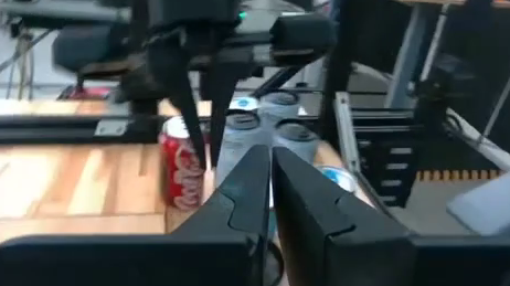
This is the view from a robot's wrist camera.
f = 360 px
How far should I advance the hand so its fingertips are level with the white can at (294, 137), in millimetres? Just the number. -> 284
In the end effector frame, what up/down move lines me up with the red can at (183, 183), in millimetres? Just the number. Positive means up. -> -220
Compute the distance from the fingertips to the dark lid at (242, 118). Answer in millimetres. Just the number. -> 346
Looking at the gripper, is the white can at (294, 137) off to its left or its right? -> right
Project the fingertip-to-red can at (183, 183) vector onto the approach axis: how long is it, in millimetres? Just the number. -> 321
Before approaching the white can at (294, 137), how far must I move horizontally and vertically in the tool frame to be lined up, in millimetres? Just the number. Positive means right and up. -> (56, -132)
